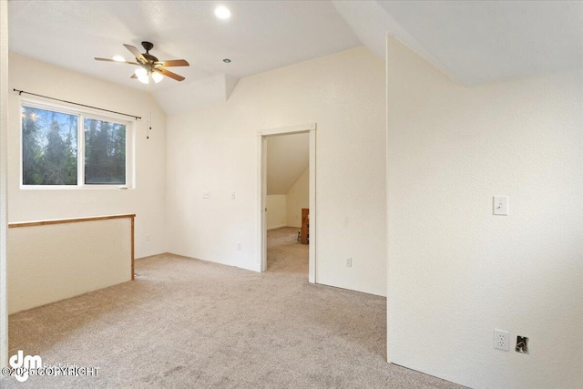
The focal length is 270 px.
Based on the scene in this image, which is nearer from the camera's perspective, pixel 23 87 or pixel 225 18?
pixel 225 18

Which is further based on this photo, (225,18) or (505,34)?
(225,18)

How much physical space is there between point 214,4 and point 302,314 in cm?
301

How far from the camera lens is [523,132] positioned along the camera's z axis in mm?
1510

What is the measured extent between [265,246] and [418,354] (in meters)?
2.57

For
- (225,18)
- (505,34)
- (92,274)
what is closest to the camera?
(505,34)

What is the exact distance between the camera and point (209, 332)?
225 centimetres

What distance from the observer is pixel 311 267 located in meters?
3.51

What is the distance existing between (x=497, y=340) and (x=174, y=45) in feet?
13.1

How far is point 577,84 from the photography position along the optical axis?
140 cm

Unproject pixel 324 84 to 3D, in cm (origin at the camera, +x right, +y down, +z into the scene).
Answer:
(43, -143, 345)

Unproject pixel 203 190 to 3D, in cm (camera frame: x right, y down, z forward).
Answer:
(-154, -6, 465)

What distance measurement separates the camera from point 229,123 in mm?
4301

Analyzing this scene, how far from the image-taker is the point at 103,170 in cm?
438

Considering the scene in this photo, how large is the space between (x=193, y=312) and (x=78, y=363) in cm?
92

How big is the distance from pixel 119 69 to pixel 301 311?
13.5 ft

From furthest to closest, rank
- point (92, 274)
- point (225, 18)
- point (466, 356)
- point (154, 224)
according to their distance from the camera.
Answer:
point (154, 224), point (92, 274), point (225, 18), point (466, 356)

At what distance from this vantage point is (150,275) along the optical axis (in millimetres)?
3770

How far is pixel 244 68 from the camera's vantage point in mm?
3803

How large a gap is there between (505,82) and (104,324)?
3538 mm

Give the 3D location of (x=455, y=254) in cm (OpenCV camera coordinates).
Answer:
(104, 38, 168)

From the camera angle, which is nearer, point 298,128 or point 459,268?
point 459,268

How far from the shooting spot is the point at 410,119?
1820 mm
